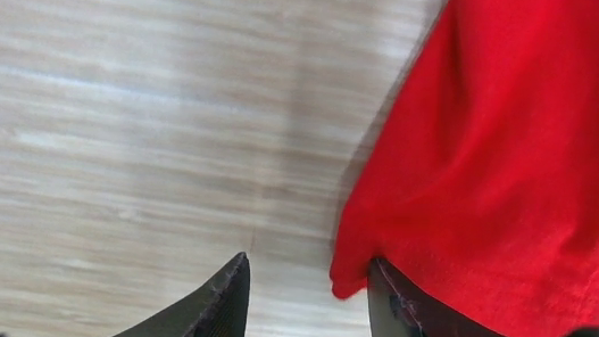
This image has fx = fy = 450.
Under 0.03 m from my fingertips to the red cloth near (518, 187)? True or false?
Answer: False.
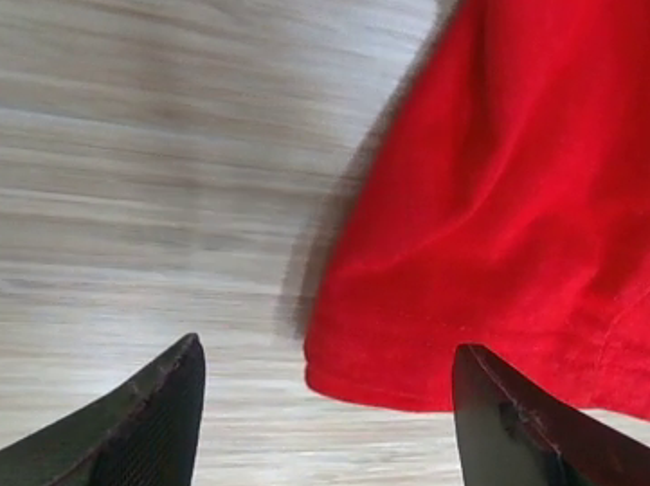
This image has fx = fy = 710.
Under 0.21 m from my fingertips to the red cloth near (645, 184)? True or false?
Answer: True.
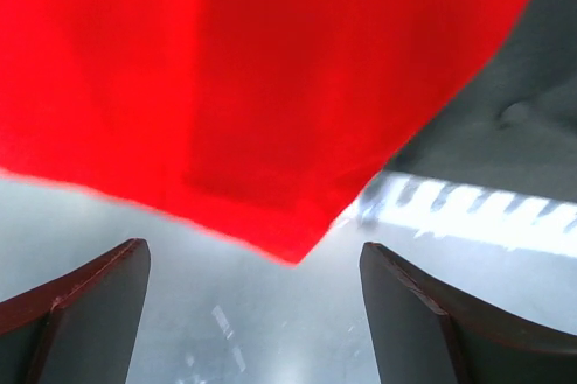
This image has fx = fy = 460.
Under 0.03 m from my fingertips to the red cloth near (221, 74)? True or false?
Answer: False.
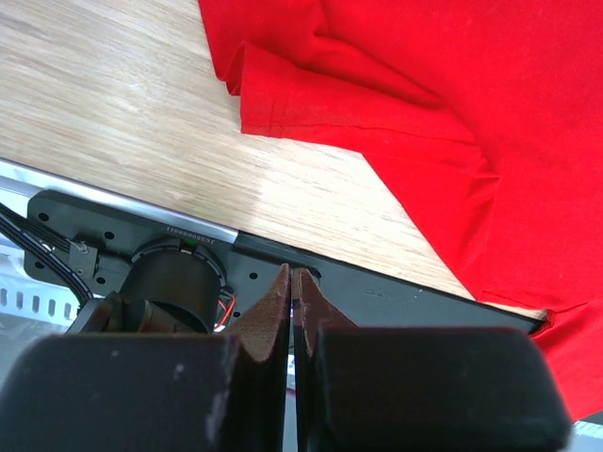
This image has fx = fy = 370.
Under 0.2 m from my fingertips to the red cloth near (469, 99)? True or false?
Answer: True.
